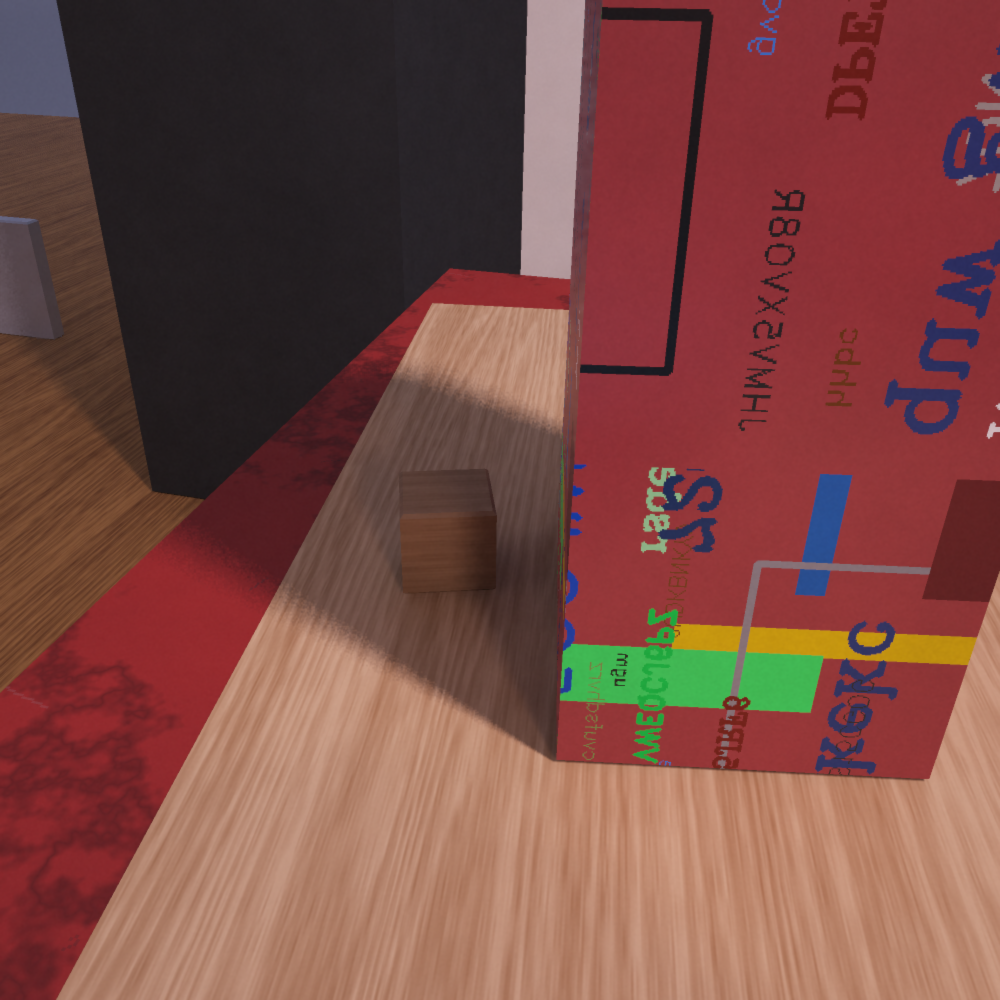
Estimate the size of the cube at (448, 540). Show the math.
Real span ~ 2.9 cm
Edges: (446, 470), (450, 591)
Span in pixels = sqrt((450 - 446)**2 + (591 - 470)**2) = 121 px
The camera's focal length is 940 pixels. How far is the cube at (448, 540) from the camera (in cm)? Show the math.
Depth = focal length * real span / span in pixels = 940 * 2.9 / 121 = 22.5 cm
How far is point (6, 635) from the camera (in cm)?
124.3
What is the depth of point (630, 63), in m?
0.11
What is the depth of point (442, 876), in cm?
15.1
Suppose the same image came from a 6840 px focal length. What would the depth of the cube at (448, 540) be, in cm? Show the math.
Depth = focal length * real span / span in pixels = 6840 * 2.9 / 121 = 163.9 cm
